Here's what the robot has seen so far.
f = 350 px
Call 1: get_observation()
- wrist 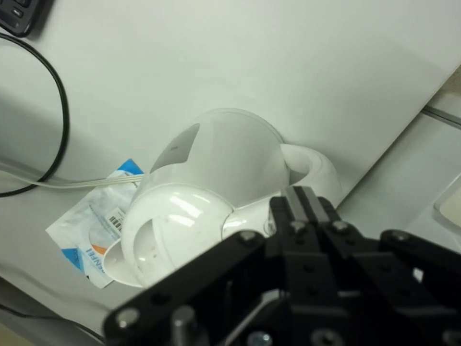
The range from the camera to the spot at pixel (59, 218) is 57.0 centimetres.
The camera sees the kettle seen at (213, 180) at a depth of 27.0 centimetres.
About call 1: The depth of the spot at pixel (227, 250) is 11.4 centimetres.
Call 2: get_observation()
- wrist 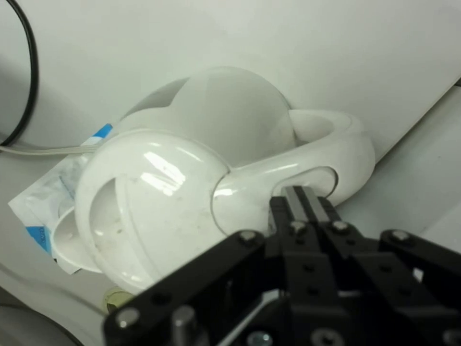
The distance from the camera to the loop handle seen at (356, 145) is 18.9 centimetres.
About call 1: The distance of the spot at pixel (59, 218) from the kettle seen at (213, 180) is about 40.4 centimetres.
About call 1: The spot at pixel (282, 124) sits 46.1 centimetres from the camera.
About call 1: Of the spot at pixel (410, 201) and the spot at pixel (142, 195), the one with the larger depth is the spot at pixel (410, 201).
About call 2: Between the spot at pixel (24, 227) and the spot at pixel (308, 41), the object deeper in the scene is the spot at pixel (24, 227).
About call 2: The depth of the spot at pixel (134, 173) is 18.6 centimetres.
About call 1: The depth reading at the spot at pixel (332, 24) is 41.6 centimetres.
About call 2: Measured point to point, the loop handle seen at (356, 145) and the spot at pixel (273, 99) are 14.9 centimetres apart.
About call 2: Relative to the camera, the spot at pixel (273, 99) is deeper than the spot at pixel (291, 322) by 24.2 centimetres.
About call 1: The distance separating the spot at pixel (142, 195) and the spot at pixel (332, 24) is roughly 30.4 centimetres.
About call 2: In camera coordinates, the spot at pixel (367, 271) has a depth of 9.8 centimetres.
